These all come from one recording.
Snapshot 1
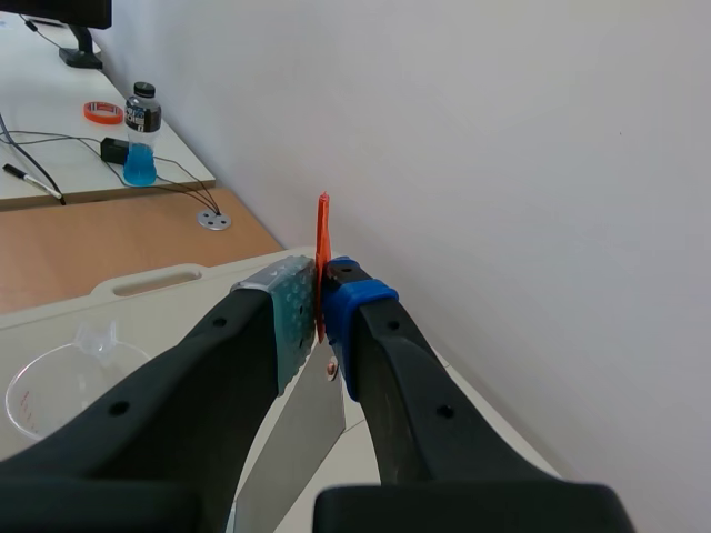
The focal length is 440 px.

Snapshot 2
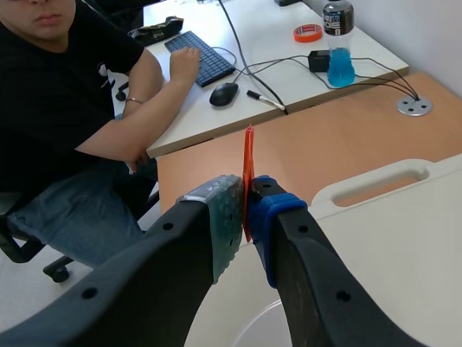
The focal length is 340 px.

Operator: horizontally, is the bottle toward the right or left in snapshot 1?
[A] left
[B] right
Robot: [A]
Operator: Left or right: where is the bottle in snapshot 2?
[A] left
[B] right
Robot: [B]
